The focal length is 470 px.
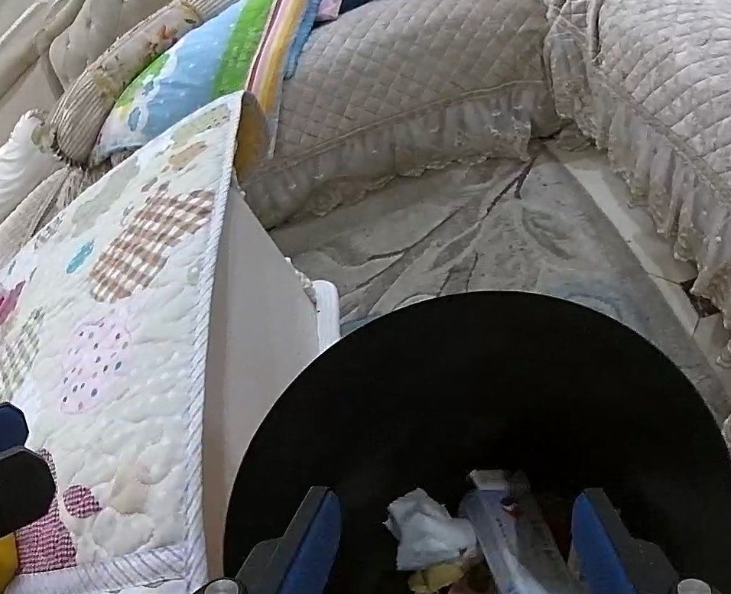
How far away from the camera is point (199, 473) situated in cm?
19.2

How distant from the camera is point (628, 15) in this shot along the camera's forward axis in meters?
0.614

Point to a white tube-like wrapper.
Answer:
(531, 572)

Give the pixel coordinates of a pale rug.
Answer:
(445, 249)

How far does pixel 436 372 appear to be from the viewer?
0.738 feet

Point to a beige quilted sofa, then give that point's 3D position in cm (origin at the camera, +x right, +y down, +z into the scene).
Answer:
(713, 143), at (41.4, -21.6, 45.1)

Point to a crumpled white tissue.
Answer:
(425,527)

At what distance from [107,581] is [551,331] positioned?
0.233m

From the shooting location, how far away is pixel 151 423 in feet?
0.704

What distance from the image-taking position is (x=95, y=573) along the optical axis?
0.559 feet

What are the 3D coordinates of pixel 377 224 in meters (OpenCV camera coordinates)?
(0.023, -0.160, 1.038)

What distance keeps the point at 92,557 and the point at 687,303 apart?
32.26 inches

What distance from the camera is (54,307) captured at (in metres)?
0.365

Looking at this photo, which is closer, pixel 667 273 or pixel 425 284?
pixel 667 273

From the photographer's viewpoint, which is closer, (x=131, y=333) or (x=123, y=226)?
(x=131, y=333)

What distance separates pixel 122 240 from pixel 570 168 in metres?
0.898

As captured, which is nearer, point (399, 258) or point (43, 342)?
point (43, 342)

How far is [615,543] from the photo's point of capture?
0.072 metres

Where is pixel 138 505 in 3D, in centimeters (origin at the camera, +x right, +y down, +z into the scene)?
(-11.0, 8.9, 18.5)

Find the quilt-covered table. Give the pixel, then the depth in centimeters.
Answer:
(125, 372), 24.9 centimeters

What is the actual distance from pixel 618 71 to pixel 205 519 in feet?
2.776

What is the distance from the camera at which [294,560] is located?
0.080m

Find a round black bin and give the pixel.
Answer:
(483, 372)
